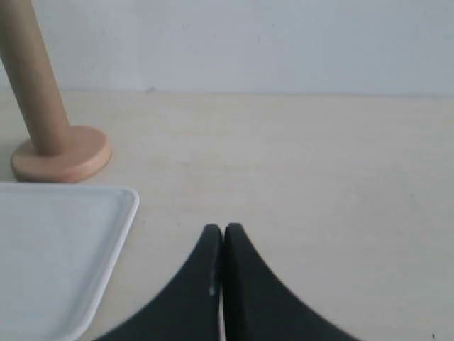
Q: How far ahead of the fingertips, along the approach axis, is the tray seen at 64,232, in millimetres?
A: 230 millimetres
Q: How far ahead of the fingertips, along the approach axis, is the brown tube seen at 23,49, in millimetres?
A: 312 millimetres
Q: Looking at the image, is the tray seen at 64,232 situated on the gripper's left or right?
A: left
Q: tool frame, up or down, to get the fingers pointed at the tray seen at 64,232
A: down
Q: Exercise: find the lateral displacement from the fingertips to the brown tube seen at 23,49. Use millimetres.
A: 222 millimetres to the left
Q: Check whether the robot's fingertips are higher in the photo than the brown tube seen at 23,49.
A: no
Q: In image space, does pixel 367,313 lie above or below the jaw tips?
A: below
